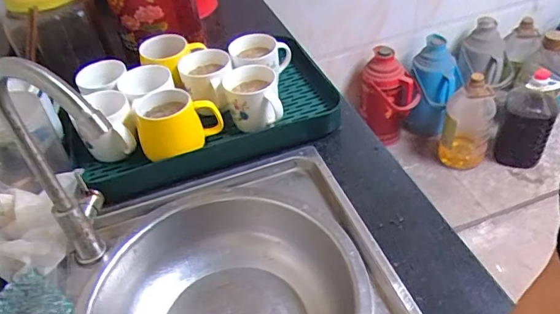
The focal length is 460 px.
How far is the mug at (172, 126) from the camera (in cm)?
68.1
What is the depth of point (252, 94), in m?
0.68
